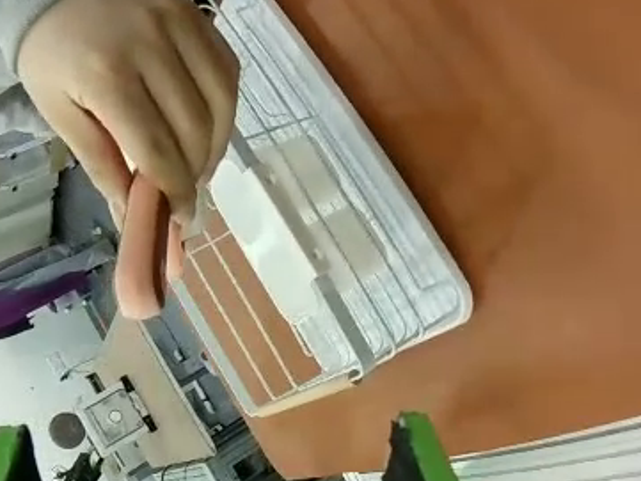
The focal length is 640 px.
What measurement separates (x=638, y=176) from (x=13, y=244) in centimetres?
523.4

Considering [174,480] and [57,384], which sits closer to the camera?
[174,480]

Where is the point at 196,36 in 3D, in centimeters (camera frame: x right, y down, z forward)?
(-6.3, -10.8, 32.5)

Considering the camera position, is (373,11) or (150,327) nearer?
(373,11)

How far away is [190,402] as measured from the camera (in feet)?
6.366

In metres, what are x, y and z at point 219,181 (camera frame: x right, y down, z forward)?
(-0.092, -0.054, 0.589)

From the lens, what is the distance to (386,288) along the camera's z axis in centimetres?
56.7

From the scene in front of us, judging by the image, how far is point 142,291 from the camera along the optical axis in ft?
0.924

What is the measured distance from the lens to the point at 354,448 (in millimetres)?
918

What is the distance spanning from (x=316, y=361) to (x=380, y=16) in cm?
50.0

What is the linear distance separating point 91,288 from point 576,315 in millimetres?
5040

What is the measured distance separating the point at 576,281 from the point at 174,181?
1.156 feet

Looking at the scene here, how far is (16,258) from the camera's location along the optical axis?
15.716 ft

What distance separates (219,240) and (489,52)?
1.972 ft

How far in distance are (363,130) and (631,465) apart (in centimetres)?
46.9

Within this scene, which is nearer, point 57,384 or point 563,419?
point 563,419

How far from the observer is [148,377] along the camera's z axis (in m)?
2.183

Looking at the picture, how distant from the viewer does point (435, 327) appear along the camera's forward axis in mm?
623

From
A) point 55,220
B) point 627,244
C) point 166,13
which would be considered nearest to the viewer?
point 166,13

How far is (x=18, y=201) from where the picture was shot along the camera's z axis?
14.856 feet

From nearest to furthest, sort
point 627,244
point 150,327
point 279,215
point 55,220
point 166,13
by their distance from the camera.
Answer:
point 166,13
point 627,244
point 279,215
point 150,327
point 55,220

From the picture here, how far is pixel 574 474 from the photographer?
0.715 metres

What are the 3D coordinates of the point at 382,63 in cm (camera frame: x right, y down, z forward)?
(6.0, -16.4, 58.3)
